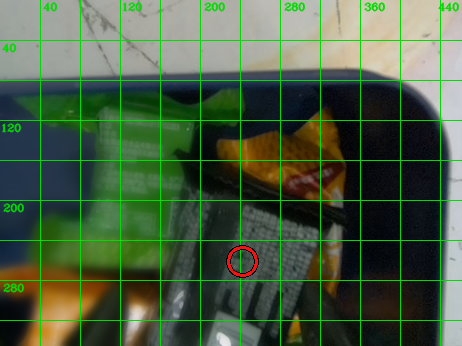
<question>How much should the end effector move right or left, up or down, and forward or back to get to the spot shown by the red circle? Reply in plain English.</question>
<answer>Relative to the gripper's fingertips, the spot shown by the red circle is positioned 0.009 metres right, 0.014 metres up and 0.002 metres forward.</answer>
